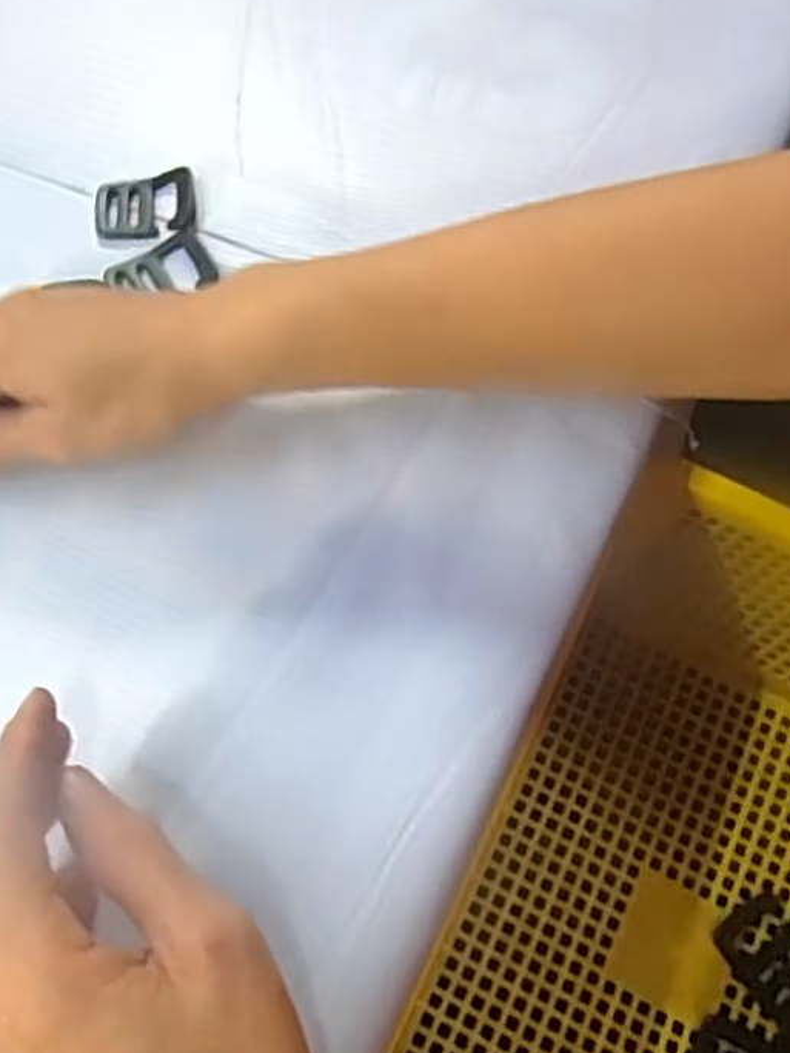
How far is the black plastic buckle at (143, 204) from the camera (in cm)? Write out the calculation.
Edge pixels: (93, 220), (197, 196)
Actual size ≈ 4.5 cm
Size in the image = sqrt((197 - 93)^2 + (220 - 196)^2) = 107 px
Focal length ≈ 980 px
Depth = focal length * actual size / size in the image = 980 * 4.5 / 107 = 41.2 cm
